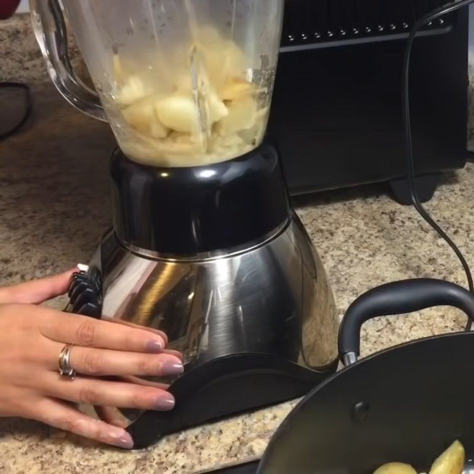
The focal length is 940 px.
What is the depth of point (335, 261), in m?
0.814
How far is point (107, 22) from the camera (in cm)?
61.8
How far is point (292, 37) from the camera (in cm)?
77.3
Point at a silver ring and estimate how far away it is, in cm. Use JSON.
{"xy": [66, 362], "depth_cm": 62.2}
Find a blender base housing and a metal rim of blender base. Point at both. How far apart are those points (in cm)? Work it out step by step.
Blender base housing: at (214, 287), depth ~ 60.4 cm
Metal rim of blender base: at (207, 254), depth ~ 60.7 cm
Offset across the image ~ 2.1 cm
Depth offset = 60.7 - 60.4 = 0.3 cm
Straight-line distance = sqrt(offset across the image**2 + depth offset**2) = sqrt(2.1**2 + 0.3**2) = 2.1 cm
